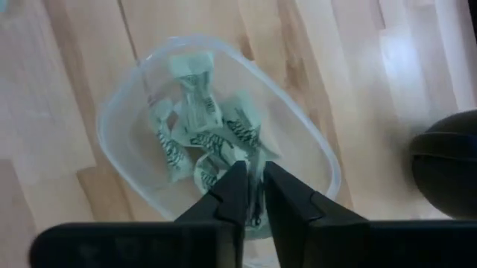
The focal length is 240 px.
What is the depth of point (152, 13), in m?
0.17
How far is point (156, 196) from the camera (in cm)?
17.1
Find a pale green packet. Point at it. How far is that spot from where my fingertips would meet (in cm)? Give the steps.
Where the fingertips would meet: at (260, 174), depth ≈ 10.9 cm
Pale green packet: at (179, 162), depth ≈ 16.2 cm
Ahead = object depth − fingertip depth = 16.2 − 10.9 = 5.3 cm
Right of the fingertips ≈ -4.8 cm
Down from the fingertips ≈ 0.1 cm
Straight-line distance = √(ahead² + right² + down²) = √(5.3² + (-4.8)² + 0.1²) = 7.2 cm
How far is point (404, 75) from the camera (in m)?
0.24
